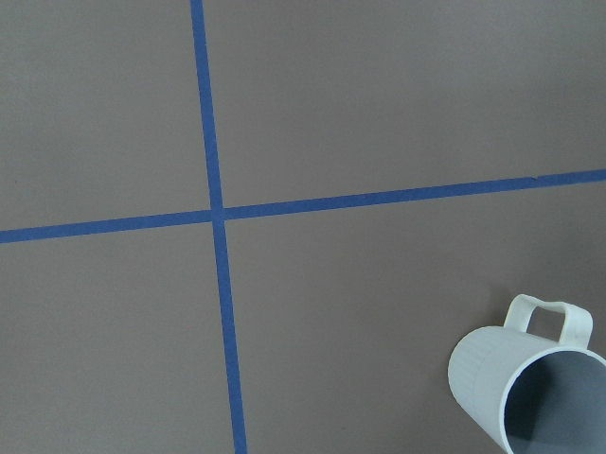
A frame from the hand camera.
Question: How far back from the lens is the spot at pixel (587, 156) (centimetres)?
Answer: 37.2 centimeters.

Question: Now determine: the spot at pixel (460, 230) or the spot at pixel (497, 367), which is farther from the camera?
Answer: The spot at pixel (460, 230).

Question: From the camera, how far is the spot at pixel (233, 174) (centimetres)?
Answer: 36.0 centimeters.

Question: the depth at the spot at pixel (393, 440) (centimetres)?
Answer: 35.5 centimeters.

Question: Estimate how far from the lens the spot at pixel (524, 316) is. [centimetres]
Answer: 34.7 centimeters.

